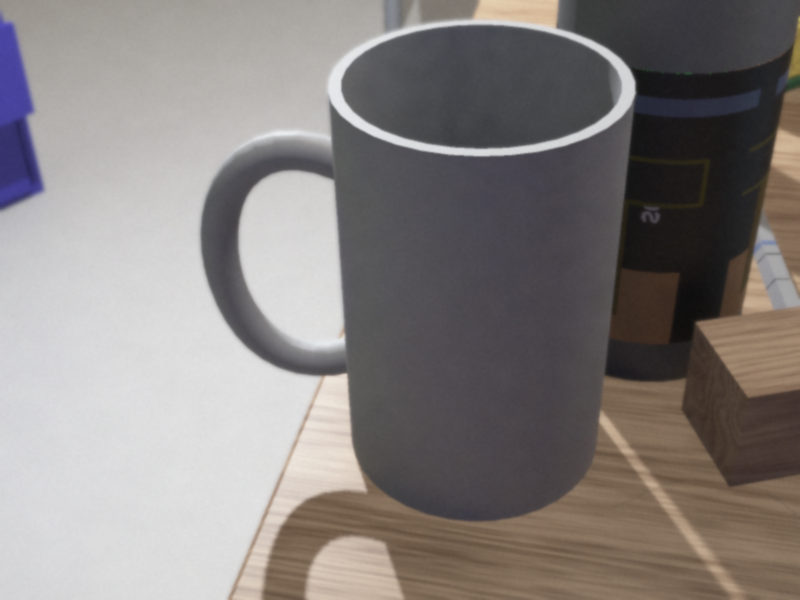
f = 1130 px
The mug located at column 457, row 257 appears at a camera distance of 0.25 metres.
From the look of it, the spot at pixel column 556, row 522 is 0.30 metres from the camera.
A string stretched from the spot at pixel column 423, row 222 to the mug located at column 457, row 257 would measure 0.01 metres.
Comparing the spot at pixel column 423, row 222 and the spot at pixel column 725, row 528, the more distant object is the spot at pixel column 725, row 528.
